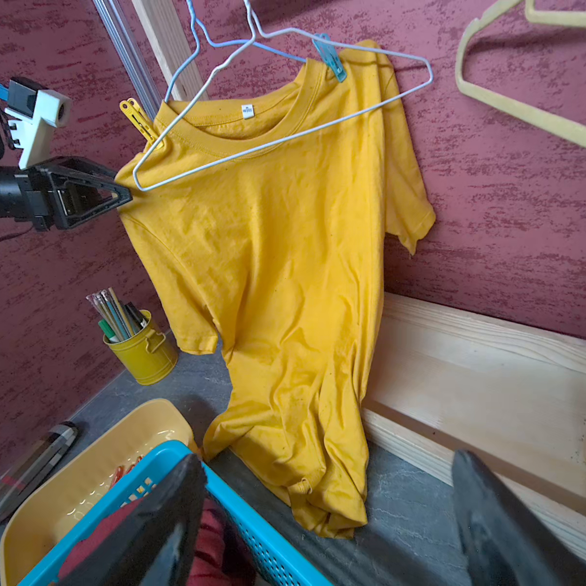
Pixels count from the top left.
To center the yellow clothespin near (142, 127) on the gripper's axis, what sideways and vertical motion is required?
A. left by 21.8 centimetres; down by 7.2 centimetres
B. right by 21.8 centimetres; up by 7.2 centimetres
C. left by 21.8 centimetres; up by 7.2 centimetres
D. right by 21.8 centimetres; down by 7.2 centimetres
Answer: C.
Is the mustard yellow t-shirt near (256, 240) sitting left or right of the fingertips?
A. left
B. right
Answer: A.
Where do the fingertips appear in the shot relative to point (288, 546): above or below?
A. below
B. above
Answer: B.
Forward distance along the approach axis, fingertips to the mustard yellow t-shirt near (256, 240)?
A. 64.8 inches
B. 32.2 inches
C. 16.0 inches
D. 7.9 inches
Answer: C.
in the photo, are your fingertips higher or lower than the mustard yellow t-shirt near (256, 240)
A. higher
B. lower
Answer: B.
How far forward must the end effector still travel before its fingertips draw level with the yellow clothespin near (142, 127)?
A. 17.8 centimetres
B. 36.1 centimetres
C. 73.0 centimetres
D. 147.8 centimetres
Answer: B.
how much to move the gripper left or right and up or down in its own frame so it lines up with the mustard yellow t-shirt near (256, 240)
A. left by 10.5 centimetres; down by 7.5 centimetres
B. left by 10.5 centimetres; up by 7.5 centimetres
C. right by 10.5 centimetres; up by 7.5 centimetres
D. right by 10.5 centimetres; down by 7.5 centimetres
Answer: A.
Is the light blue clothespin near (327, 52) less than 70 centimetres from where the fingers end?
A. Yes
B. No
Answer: A.
